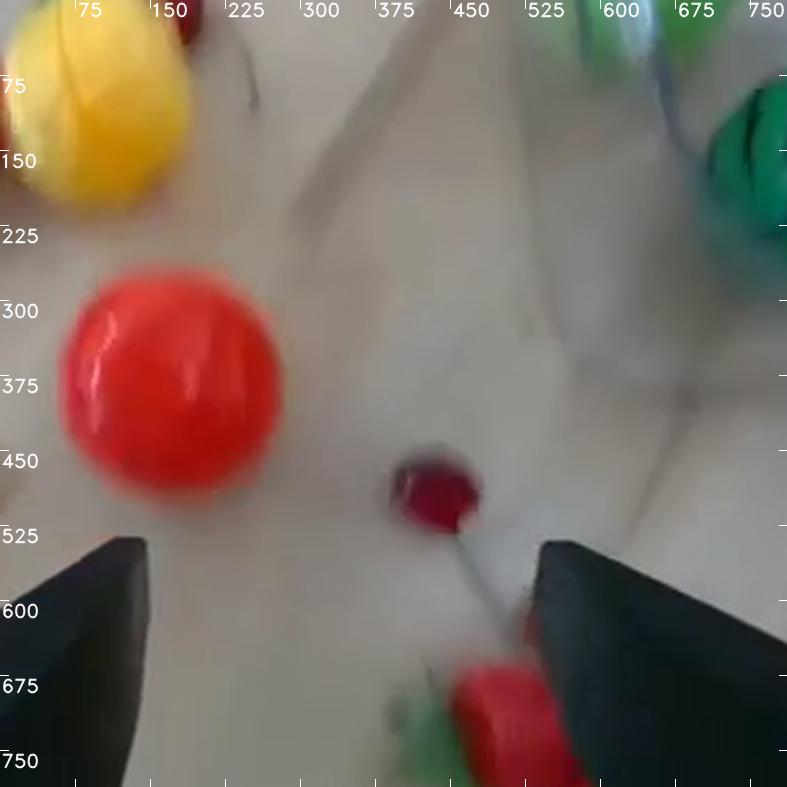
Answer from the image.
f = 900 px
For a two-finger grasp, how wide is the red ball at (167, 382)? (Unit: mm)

Roughly 51 mm

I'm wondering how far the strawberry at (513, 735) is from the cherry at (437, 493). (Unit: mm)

Roughly 57 mm

